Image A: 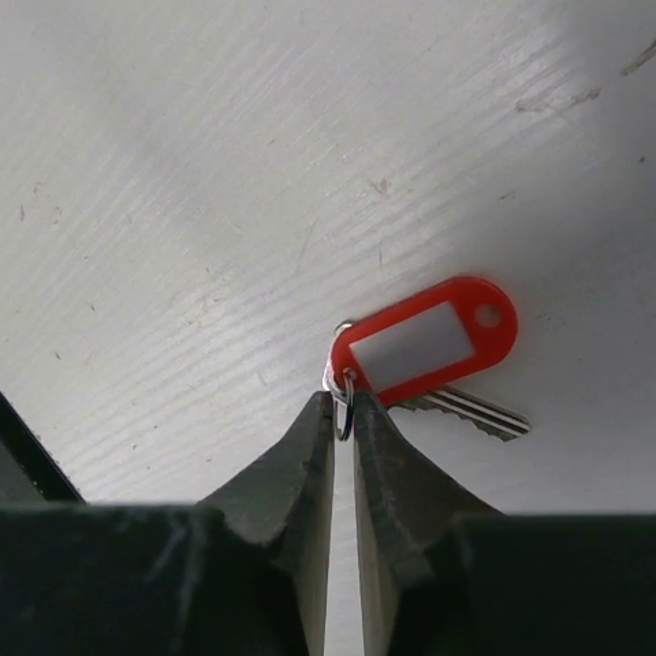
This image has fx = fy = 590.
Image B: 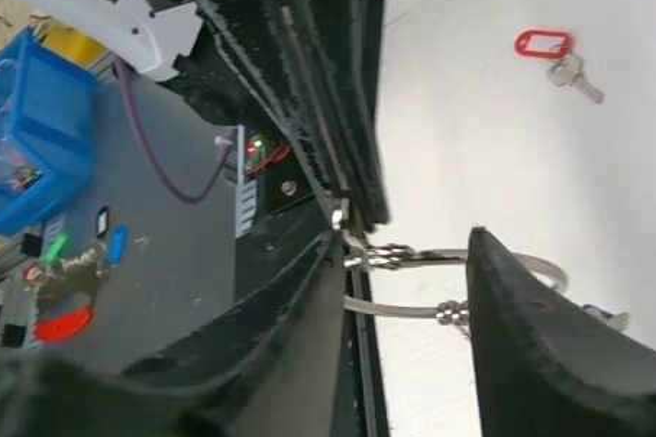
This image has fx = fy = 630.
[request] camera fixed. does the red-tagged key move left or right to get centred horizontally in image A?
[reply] left
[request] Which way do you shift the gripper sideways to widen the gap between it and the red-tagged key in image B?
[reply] left
